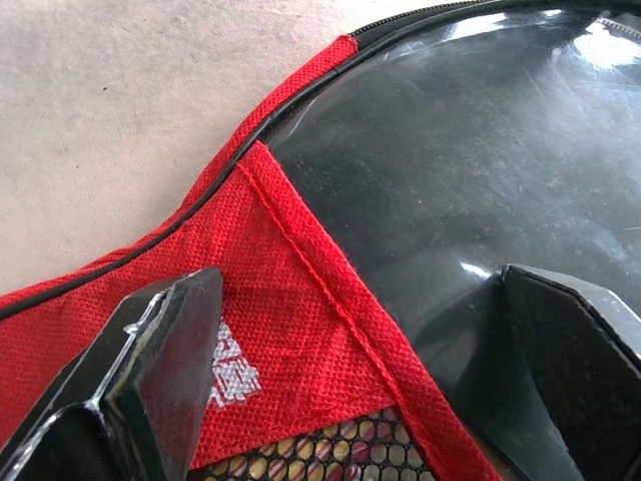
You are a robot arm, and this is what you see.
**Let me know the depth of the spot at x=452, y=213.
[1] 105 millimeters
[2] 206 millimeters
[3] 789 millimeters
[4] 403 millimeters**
1

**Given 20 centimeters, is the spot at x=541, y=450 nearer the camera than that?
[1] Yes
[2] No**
1

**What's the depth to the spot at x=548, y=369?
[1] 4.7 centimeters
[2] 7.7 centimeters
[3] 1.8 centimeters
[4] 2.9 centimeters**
2

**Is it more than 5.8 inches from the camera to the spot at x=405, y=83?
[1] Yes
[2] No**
2

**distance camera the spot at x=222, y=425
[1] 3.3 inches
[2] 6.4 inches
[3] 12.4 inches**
1

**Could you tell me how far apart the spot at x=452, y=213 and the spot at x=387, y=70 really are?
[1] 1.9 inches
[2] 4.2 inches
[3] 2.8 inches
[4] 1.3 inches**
1

